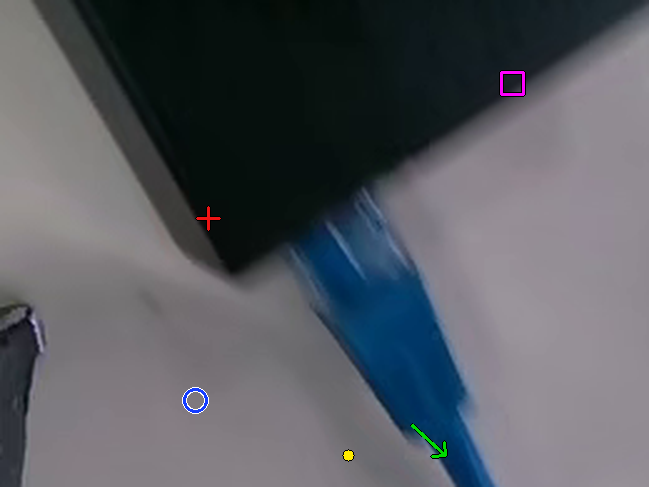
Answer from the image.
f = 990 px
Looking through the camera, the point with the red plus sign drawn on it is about 0.088 m away.
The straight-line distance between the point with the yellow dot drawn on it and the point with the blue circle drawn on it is 0.020 m.
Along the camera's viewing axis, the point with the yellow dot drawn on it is 0.116 m out.
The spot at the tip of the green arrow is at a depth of 0.108 m.
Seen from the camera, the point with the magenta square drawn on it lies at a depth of 0.100 m.
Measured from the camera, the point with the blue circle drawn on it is 0.107 m away.
